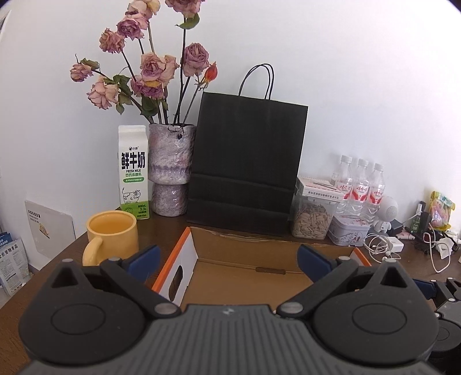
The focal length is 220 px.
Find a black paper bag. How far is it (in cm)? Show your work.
Pixel: (248, 161)
Edge pixels: (195, 138), (300, 154)
Span in the image = √((300 − 195)² + (154 − 138)²) = 106 px
Actual span ≈ 24.8 cm
Depth = focal length × actual span / span in the image = 220 × 24.8 / 106 = 51.5 cm
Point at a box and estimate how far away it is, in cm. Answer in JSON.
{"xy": [239, 271], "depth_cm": 37.7}
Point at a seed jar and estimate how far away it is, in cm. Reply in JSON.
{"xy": [313, 213], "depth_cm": 50.9}
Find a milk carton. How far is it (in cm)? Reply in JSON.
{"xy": [133, 170], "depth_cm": 47.0}
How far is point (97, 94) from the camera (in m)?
0.356
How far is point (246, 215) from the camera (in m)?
0.531
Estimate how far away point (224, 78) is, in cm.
53.9
